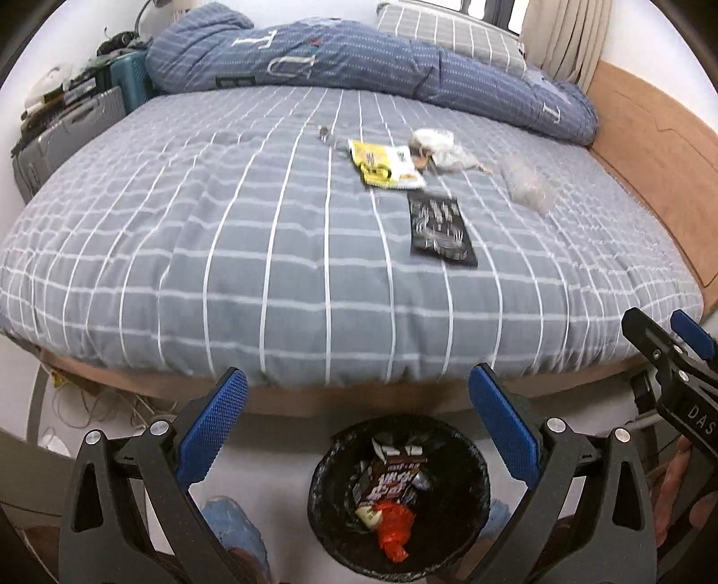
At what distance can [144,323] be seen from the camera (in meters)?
0.18

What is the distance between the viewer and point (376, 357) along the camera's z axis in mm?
204

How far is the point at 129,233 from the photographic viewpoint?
0.703 feet

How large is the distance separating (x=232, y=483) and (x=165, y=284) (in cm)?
56.1

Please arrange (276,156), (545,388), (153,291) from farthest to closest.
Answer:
1. (545,388)
2. (276,156)
3. (153,291)

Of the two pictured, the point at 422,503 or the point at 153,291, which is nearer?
the point at 153,291

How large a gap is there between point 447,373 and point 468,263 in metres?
0.10

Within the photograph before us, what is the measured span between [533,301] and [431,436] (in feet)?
1.04

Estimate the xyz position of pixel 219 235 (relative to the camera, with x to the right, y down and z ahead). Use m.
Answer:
(-0.118, -0.051, 0.213)

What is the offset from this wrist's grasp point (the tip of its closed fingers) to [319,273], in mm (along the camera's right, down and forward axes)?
(-28, -51, 79)

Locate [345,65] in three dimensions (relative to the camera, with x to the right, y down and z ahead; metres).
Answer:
(-0.033, -0.700, 0.629)

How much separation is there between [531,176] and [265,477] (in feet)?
2.62

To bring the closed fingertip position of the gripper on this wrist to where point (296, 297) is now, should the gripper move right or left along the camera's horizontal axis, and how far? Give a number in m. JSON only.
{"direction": "left", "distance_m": 0.043}

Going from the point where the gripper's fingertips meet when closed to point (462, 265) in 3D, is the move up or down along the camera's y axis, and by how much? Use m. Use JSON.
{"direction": "up", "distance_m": 0.060}

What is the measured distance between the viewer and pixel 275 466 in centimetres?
53.6

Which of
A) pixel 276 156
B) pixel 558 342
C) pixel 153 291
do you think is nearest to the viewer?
pixel 153 291

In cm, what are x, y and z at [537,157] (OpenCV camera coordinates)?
(48.7, -36.8, 55.6)

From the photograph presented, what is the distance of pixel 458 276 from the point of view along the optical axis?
0.22m

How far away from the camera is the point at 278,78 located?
2.192ft

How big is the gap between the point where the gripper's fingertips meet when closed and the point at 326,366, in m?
0.07

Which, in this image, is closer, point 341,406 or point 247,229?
point 247,229

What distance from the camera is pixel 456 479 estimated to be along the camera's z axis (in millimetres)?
388

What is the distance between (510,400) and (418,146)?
1.197ft

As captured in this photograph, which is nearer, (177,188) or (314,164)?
(177,188)

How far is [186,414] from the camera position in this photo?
7.2 centimetres

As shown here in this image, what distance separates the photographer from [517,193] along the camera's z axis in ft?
1.09

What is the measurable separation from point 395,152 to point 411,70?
1.924 ft
